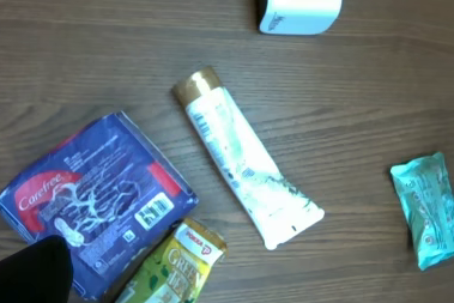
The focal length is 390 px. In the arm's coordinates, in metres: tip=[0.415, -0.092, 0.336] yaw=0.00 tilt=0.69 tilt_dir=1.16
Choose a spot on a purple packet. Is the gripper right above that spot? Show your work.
Purple packet: pixel (103, 195)
Spot straight below the gripper: (172, 204)
Offset right in the picture ≈ -0.061 m
Offset up in the picture ≈ 0.008 m
Picture right, in the arm's axes = (cos(yaw), sin(yaw)) = (cos(0.00), sin(0.00)) = (1.000, 0.000)
Picture up, in the arm's axes = (-sin(yaw), cos(yaw)) = (0.000, 1.000)
Move = offset right × picture right + offset up × picture up = -0.061 × (1.000, 0.000) + 0.008 × (0.000, 1.000) = (-0.061, 0.008) m
Target = tip + move = (0.415, -0.092) + (-0.061, 0.008) = (0.354, -0.084) m
Length of the move = √((-0.061)² + 0.008²) = 0.062 m
Lined up (within 0.02 m)? 0.062 ≥ 0.02, so no
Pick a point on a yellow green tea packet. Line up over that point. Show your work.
Yellow green tea packet: pixel (159, 295)
Spot straight below the gripper: (172, 204)
Offset right in the picture ≈ -0.007 m
Offset up in the picture ≈ -0.084 m
Picture right, in the arm's axes = (cos(yaw), sin(yaw)) = (cos(0.00), sin(0.00)) = (1.000, 0.000)
Picture up, in the arm's axes = (-sin(yaw), cos(yaw)) = (0.000, 1.000)
Move = offset right × picture right + offset up × picture up = -0.007 × (1.000, 0.000) + (-0.084) × (0.000, 1.000) = (-0.007, -0.084) m
Target = tip + move = (0.415, -0.092) + (-0.007, -0.084) = (0.408, -0.176) m
Length of the move = √((-0.007)² + (-0.084)²) = 0.084 m
Lined up already (within 0.02 m)? 0.084 ≥ 0.02, so no
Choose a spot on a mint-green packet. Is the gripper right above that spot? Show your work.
Mint-green packet: pixel (419, 177)
Spot straight below the gripper: (172, 204)
Offset right in the picture ≈ 0.306 m
Offset up in the picture ≈ 0.029 m
Picture right, in the arm's axes = (cos(yaw), sin(yaw)) = (cos(0.00), sin(0.00)) = (1.000, 0.000)
Picture up, in the arm's axes = (-sin(yaw), cos(yaw)) = (0.000, 1.000)
Move = offset right × picture right + offset up × picture up = 0.306 × (1.000, 0.000) + 0.029 × (0.000, 1.000) = (0.306, 0.029) m
Target = tip + move = (0.415, -0.092) + (0.306, 0.029) = (0.721, -0.063) m
Length of the move = √(0.306² + 0.029²) = 0.307 m
Lined up (within 0.02 m)? 0.307 ≥ 0.02, so no
